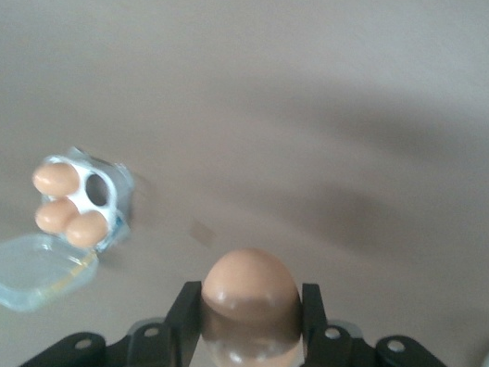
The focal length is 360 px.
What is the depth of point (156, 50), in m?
0.374
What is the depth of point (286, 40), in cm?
32.8
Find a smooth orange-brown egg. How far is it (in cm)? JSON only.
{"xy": [86, 229], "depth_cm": 39.6}
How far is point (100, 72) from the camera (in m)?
0.404
